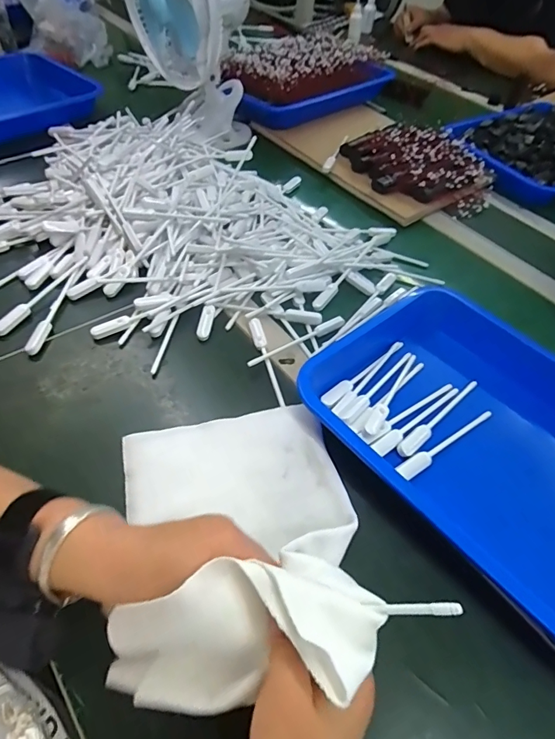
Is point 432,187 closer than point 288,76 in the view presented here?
Yes

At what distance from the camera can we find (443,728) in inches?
11.77

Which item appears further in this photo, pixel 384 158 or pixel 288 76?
pixel 288 76

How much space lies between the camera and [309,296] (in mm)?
556

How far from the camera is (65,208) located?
1.859 feet

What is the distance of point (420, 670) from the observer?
0.32 meters

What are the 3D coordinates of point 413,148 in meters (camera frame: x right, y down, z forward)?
(0.239, -0.390, 0.755)

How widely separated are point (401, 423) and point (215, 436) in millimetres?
187

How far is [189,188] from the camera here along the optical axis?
605 mm

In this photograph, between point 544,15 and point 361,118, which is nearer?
point 361,118

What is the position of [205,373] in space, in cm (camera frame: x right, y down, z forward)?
(-7.9, 0.4, 46.6)

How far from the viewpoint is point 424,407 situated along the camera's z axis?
18.00 inches

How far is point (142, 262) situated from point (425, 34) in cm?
127.1

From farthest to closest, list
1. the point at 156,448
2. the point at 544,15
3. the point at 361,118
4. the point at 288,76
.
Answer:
the point at 544,15 > the point at 361,118 > the point at 288,76 > the point at 156,448

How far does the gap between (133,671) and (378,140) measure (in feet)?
2.68

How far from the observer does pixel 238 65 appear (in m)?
0.87

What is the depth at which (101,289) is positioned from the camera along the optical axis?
52.0 centimetres

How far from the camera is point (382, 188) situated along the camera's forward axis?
709 mm

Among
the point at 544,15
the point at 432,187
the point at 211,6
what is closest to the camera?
the point at 211,6

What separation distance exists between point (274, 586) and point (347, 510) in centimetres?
15.7

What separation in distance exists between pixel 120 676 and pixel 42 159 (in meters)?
0.69

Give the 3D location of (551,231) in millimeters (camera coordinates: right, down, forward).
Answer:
(455, -229, 711)

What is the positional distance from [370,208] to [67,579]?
26.57 inches
